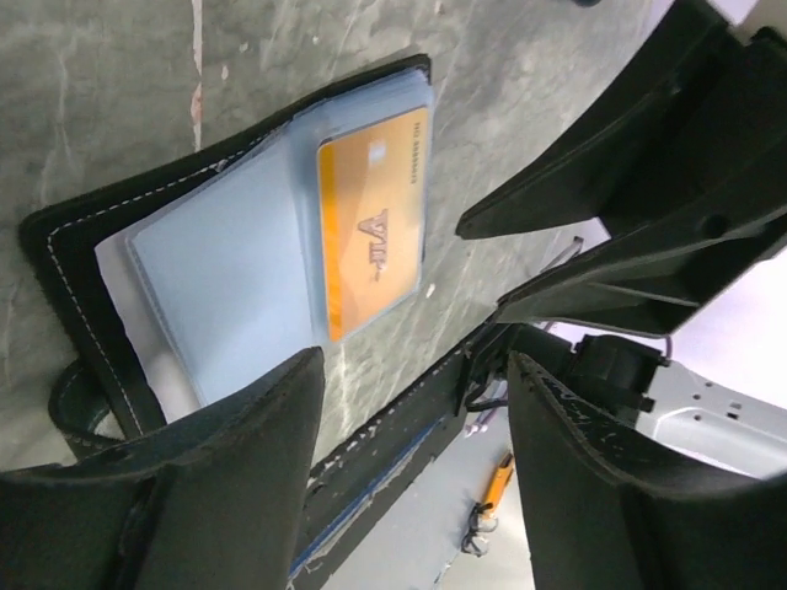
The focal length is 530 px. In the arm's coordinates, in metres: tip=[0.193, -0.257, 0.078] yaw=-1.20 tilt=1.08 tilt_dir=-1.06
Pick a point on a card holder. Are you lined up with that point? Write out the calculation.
Card holder: pixel (63, 230)
Where the gripper would land, going straight down: (267, 296)
Offset right in the image ~ -0.039 m
Offset up in the image ~ 0.048 m
Image right, in the arm's axes = (cos(yaw), sin(yaw)) = (cos(-1.20), sin(-1.20)) = (0.362, -0.932)
Image up, in the arm's axes = (-sin(yaw), cos(yaw)) = (0.932, 0.362)
Move = offset right * image right + offset up * image up = -0.039 * (0.362, -0.932) + 0.048 * (0.932, 0.362) = (0.031, 0.054) m
New position = tip + move = (0.193, -0.257) + (0.031, 0.054) = (0.224, -0.203) m
Length of the move = sqrt(0.031**2 + 0.054**2) = 0.062 m
Lined up (within 0.02 m)? 0.062 >= 0.02, so no
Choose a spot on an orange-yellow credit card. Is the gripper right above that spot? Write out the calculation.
Orange-yellow credit card: pixel (370, 160)
Where the gripper would land, going straight down: (267, 296)
Offset right in the image ~ 0.053 m
Offset up in the image ~ 0.023 m
Image right, in the arm's axes = (cos(yaw), sin(yaw)) = (cos(-1.20), sin(-1.20)) = (0.362, -0.932)
Image up, in the arm's axes = (-sin(yaw), cos(yaw)) = (0.932, 0.362)
Move = offset right * image right + offset up * image up = 0.053 * (0.362, -0.932) + 0.023 * (0.932, 0.362) = (0.041, -0.041) m
New position = tip + move = (0.193, -0.257) + (0.041, -0.041) = (0.234, -0.298) m
Length of the move = sqrt(0.041**2 + (-0.041)**2) = 0.058 m
Lined up (within 0.02 m)? 0.058 >= 0.02, so no
